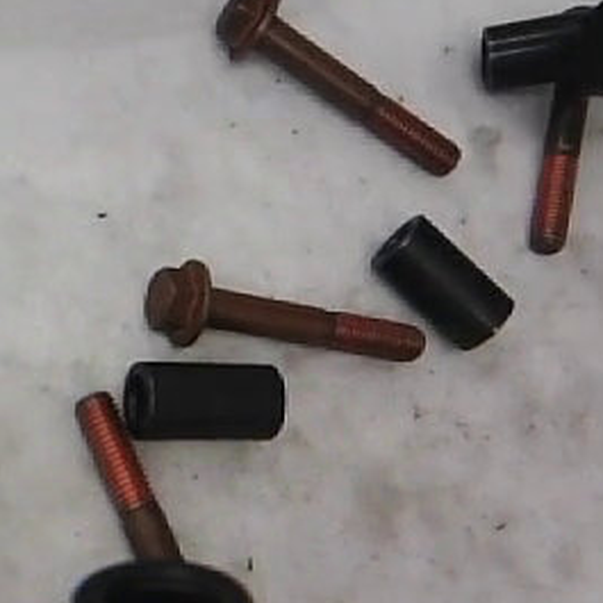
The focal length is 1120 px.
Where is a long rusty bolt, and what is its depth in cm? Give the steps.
Position in the image: (251, 26)
Edges: (230, 1), (415, 163)
Apparent size = √((415 - 230)² + (163 - 1)²) = 246 px
Real size ≈ 6.6 cm
Distance = focal length · real size / apparent size = 1120 · 6.6 / 246 = 30.0 cm
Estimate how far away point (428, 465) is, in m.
0.284
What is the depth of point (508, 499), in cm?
29.0
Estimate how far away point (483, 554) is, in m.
0.283
